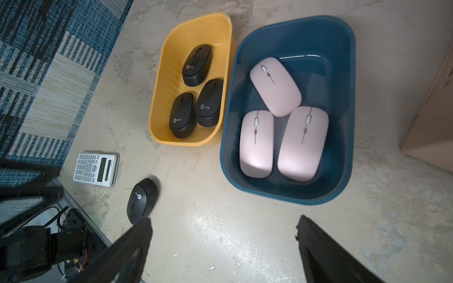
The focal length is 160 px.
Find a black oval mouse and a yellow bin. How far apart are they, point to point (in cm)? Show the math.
Black oval mouse: at (195, 68), depth ≈ 34.3 cm
Yellow bin: at (210, 28), depth ≈ 33.2 cm
Difference across the image ≈ 7.9 cm
Depth difference = 34.3 − 33.2 = 1.1 cm
Total distance = √(difference across the image² + depth difference²) = √(7.9² + 1.1²) = 8.0 cm
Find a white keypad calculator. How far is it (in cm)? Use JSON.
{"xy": [96, 166], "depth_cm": 43.6}
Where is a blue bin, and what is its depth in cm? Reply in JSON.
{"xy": [312, 43], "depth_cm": 26.3}
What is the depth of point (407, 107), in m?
0.222
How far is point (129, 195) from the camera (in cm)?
39.1
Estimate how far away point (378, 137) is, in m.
0.227
